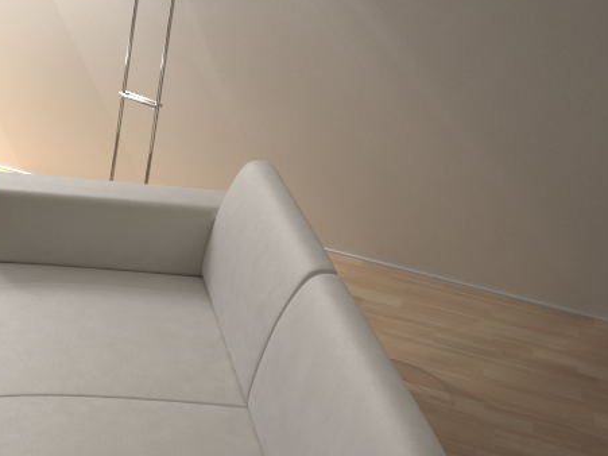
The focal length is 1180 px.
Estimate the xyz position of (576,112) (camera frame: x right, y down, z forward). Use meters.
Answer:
(0.98, -0.42, 4.37)

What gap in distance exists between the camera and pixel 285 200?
3.01m

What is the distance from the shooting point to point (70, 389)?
2652mm

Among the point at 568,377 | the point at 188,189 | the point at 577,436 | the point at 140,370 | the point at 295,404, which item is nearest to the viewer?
the point at 295,404

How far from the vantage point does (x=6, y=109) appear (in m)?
4.82

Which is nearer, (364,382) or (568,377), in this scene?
(364,382)

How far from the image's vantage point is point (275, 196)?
119 inches

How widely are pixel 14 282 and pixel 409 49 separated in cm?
193

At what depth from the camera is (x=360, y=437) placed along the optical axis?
2.16m

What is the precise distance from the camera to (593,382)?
411cm

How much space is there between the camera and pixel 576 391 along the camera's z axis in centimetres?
402

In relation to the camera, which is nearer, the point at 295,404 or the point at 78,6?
the point at 295,404

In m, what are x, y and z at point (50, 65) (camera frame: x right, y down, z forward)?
(-1.03, -0.65, 4.72)

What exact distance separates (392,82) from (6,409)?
2.34m

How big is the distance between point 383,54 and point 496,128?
1.62 ft

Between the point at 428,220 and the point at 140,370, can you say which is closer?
the point at 140,370

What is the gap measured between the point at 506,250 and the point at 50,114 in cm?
188

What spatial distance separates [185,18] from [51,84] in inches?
25.6

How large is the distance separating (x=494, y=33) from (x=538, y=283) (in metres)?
0.97

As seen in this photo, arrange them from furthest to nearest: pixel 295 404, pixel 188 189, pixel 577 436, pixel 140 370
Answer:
pixel 577 436
pixel 188 189
pixel 140 370
pixel 295 404

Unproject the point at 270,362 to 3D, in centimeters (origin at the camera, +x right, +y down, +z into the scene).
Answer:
(-8, 28, 262)

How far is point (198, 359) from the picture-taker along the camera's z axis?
2.89m

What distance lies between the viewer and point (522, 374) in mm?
4065
